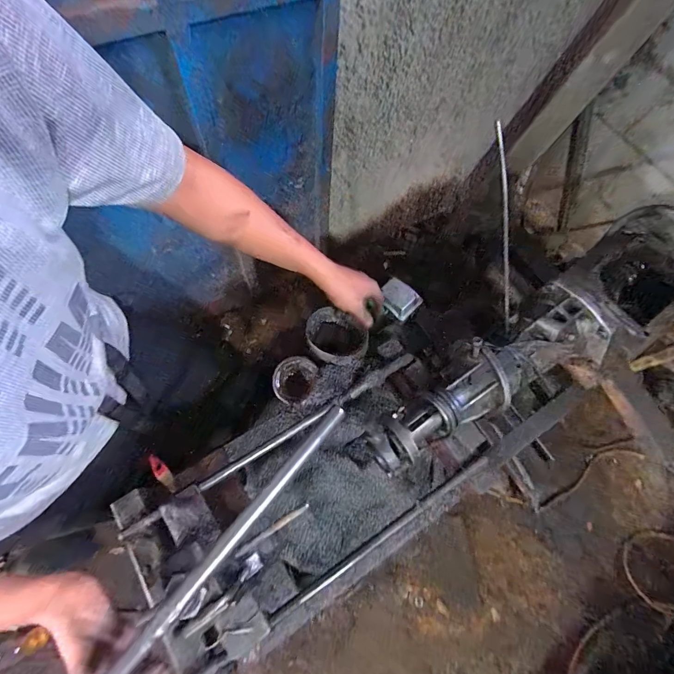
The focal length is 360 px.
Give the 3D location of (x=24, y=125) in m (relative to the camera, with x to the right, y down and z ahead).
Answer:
(-0.190, -0.129, 0.217)

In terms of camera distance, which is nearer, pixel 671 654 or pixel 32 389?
pixel 32 389

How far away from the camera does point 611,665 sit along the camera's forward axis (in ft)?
3.34

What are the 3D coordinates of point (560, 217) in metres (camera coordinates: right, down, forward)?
(0.982, -0.527, 1.572)

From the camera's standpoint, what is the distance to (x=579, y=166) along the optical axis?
1399mm

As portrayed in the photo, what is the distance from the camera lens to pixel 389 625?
1083mm

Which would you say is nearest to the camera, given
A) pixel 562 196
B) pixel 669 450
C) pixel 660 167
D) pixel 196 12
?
pixel 196 12

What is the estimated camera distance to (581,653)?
1048 mm

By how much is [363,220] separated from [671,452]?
4.686ft

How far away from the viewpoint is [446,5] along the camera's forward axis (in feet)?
2.60

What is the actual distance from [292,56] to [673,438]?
5.738 ft

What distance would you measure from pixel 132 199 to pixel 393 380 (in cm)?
45.7

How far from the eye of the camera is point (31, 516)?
463 mm

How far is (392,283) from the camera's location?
735mm

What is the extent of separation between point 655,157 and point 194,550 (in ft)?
5.48

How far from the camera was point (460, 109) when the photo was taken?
1.08 m

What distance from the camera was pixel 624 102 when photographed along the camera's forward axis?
1.16 metres

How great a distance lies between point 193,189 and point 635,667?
159.1 centimetres

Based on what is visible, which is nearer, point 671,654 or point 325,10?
point 325,10

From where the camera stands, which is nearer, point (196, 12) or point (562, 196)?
point (196, 12)

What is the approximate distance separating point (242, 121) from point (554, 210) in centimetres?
137.9

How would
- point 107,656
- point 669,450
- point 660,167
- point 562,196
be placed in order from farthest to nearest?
1. point 562,196
2. point 669,450
3. point 660,167
4. point 107,656

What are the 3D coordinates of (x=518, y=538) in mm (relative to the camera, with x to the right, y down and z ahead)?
(623, 692, 1229)
